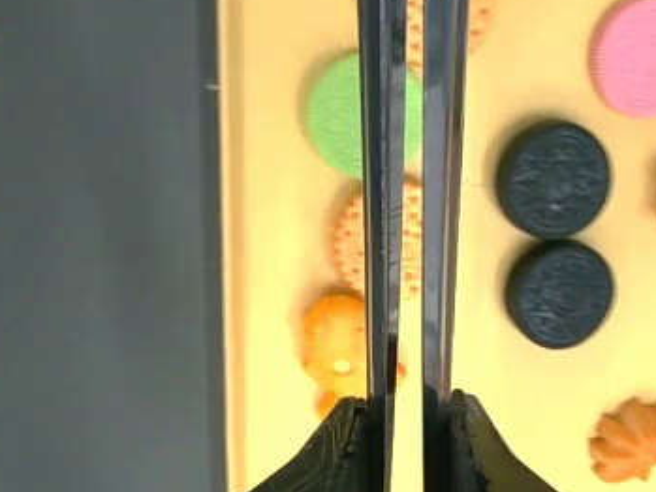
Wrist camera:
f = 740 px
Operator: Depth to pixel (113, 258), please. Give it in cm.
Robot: It's about 27.9 centimeters away.
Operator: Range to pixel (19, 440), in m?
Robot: About 0.293 meters from the camera.
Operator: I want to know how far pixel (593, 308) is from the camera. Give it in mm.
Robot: I'd say 296 millimeters.
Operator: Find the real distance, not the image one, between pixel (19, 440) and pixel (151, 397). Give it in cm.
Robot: Just about 5.3 centimeters.
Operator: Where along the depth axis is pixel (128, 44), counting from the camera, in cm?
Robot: Its depth is about 26.1 centimeters.
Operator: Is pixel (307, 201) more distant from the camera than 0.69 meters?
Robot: no
